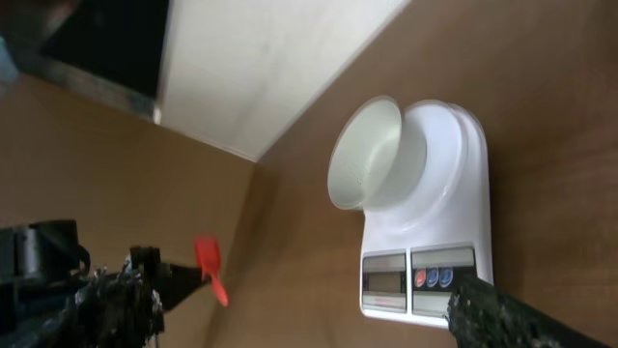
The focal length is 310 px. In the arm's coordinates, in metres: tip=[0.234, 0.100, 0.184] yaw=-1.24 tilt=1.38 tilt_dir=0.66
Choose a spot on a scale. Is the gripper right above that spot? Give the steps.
Scale: at (423, 201)
Going straight down, the gripper lands: below the picture
Gap right in the picture ≈ -0.060 m
Gap up in the picture ≈ 0.141 m
Picture right, in the arm's axes = (cos(yaw), sin(yaw)) = (cos(-1.24), sin(-1.24)) = (0.325, -0.946)
Picture up, in the arm's axes = (-sin(yaw), cos(yaw)) = (0.946, 0.325)
Move = gap right · picture right + gap up · picture up = -0.060 · (0.325, -0.946) + 0.141 · (0.946, 0.325) = (0.114, 0.103) m
New position = tip + move = (0.234, 0.100) + (0.114, 0.103) = (0.348, 0.203) m
Distance to move = √(0.114² + 0.103²) = 0.154 m
Lined up (within 0.02 m)? 0.154 ≥ 0.02, so no
